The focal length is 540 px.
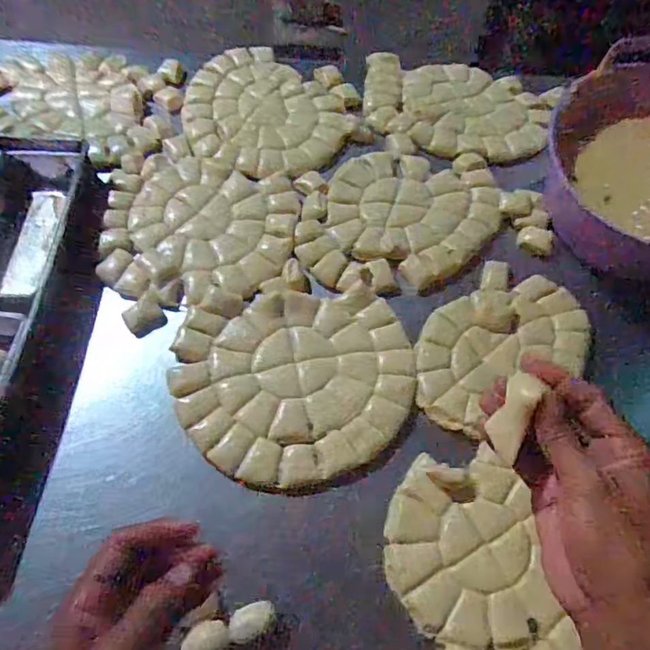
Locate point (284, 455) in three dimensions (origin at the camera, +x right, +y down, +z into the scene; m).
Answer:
(-0.040, 0.128, 0.526)

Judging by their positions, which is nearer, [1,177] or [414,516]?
[414,516]

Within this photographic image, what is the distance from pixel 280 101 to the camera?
737mm

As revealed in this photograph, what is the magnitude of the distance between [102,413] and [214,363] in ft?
0.393

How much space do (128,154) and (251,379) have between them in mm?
347

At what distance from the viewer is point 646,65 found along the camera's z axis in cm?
66.0

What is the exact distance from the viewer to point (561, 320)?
60.5cm

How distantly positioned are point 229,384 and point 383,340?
17.1 centimetres

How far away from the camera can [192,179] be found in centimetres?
67.2

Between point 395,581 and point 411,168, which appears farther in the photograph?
point 411,168

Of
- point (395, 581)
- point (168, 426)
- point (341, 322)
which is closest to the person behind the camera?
point (395, 581)

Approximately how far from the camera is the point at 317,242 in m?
0.636

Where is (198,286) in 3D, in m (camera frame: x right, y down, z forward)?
(-0.141, -0.043, 0.602)

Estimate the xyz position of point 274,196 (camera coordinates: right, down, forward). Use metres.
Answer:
(-0.062, -0.159, 0.664)

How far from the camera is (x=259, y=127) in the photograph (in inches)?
28.10

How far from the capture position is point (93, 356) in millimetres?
571

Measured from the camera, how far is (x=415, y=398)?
0.559m

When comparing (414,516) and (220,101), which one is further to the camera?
(220,101)

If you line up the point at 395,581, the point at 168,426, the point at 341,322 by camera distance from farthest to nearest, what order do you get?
the point at 341,322
the point at 168,426
the point at 395,581

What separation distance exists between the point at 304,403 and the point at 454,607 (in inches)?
9.00

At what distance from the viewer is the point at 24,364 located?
1.710ft

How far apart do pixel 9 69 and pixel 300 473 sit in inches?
27.04

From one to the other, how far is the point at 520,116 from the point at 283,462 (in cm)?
56.7
